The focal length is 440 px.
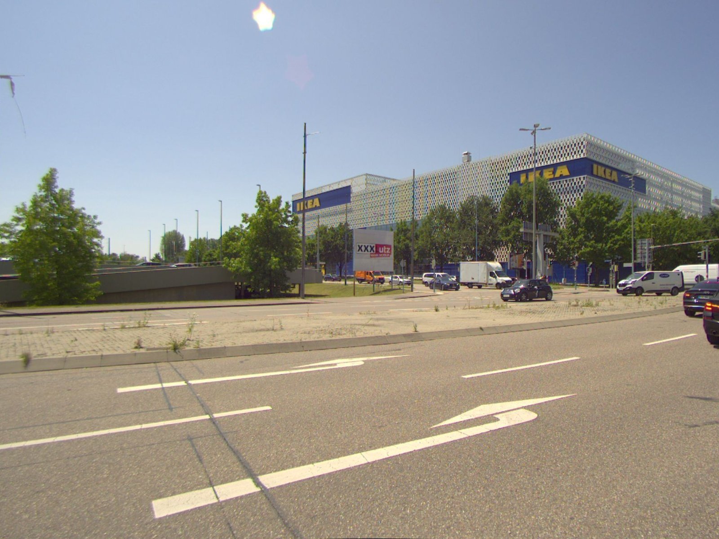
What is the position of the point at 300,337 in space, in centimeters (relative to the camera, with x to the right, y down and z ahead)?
(-126, 141, 957)

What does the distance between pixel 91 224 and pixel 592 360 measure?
29292 millimetres

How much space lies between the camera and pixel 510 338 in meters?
10.2

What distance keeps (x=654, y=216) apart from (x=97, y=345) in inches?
3256

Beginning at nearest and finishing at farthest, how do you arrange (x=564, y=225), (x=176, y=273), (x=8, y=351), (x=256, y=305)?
(x=8, y=351), (x=256, y=305), (x=176, y=273), (x=564, y=225)

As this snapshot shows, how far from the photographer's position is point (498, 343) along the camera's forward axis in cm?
963

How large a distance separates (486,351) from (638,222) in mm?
73261

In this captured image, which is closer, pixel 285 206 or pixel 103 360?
pixel 103 360

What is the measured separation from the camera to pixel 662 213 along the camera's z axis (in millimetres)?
72528

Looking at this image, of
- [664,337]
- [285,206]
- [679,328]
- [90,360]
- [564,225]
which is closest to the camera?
[90,360]

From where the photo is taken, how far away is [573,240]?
71.3m

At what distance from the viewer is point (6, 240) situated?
25319mm

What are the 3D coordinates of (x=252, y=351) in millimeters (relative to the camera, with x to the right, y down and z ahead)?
(-2046, 1522, 8561)

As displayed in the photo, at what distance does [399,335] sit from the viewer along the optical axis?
10159 millimetres

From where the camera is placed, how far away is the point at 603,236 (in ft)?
226

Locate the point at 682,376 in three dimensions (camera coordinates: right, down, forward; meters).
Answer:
(4.83, 1.54, 6.41)

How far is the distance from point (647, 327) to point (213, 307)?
19616 millimetres

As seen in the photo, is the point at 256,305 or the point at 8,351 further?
the point at 256,305

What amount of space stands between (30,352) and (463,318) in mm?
10288

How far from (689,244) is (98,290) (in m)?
80.6

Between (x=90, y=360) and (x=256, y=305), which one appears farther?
(x=256, y=305)

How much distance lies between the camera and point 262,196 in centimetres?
3403

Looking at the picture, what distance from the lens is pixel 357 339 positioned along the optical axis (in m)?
9.64
